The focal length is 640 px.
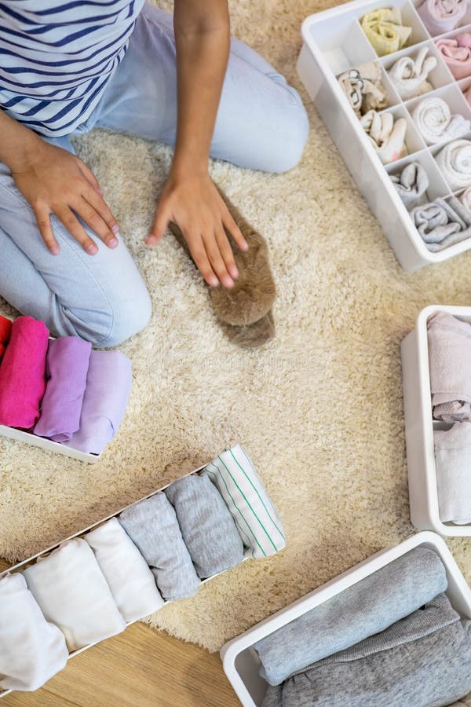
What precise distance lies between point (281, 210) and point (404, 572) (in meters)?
0.68

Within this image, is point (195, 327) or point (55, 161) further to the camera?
point (195, 327)

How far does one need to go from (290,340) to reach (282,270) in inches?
5.3

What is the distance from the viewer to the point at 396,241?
3.96 feet

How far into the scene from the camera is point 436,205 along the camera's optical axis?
1155 mm

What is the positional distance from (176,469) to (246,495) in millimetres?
175

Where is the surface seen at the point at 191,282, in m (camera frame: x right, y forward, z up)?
(-0.08, 1.17, 0.13)

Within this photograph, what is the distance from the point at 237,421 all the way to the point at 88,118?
0.57 meters

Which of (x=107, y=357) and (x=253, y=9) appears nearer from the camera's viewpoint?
(x=107, y=357)

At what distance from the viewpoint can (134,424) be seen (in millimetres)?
1121

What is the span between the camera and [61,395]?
0.93m

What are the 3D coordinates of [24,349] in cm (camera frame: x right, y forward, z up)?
(-30, 92, 1)

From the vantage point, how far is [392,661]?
97 centimetres

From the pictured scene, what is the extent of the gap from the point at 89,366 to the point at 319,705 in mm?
613

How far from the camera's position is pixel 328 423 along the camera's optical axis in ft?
3.83

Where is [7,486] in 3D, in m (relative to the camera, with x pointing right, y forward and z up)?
(-0.38, 1.07, -0.22)

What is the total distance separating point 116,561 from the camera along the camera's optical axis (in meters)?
0.94

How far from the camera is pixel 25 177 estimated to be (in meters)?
0.93

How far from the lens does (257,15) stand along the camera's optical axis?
1.29 m

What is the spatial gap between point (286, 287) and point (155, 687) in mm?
732
